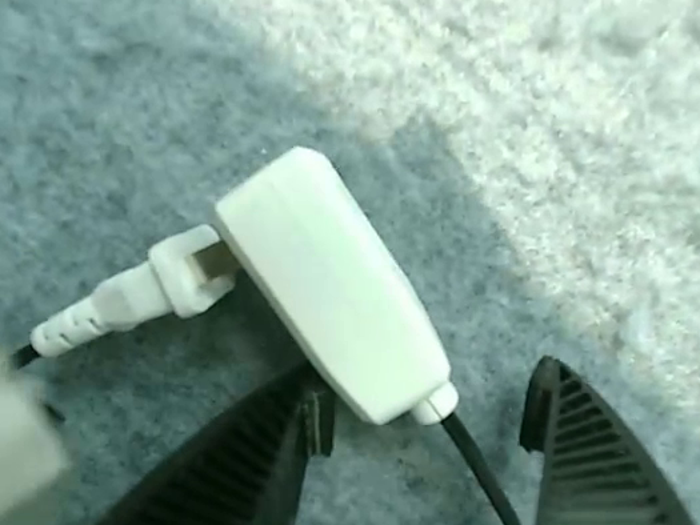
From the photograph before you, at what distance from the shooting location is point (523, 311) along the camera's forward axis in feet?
0.423

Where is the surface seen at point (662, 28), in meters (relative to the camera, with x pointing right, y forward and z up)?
(0.063, 0.119, 0.047)

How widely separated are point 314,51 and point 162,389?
0.080 metres

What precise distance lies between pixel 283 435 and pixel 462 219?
0.058 metres

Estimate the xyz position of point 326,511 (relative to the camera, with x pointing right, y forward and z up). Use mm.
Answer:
(-5, 138, -56)

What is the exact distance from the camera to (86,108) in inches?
5.01

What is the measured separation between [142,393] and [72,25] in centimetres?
7.9

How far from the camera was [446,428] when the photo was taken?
0.115 meters

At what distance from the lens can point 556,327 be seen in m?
0.129

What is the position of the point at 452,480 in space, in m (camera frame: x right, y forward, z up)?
(0.023, 0.135, -0.049)

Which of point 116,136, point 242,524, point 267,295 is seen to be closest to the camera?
point 242,524

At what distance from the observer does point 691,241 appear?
12.5 cm

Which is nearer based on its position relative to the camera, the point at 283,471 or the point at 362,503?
the point at 283,471

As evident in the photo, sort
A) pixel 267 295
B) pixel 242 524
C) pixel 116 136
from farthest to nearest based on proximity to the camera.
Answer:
pixel 116 136 → pixel 267 295 → pixel 242 524

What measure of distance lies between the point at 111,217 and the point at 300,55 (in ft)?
0.173

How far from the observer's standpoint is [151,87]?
126 mm

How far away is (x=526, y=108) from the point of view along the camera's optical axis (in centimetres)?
12.3

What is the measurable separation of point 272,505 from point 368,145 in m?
0.072

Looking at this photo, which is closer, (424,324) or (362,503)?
(424,324)

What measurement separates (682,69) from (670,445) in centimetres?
8.1

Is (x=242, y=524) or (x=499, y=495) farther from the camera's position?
(x=499, y=495)

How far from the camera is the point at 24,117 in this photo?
0.128 metres

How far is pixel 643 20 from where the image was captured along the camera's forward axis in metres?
0.119
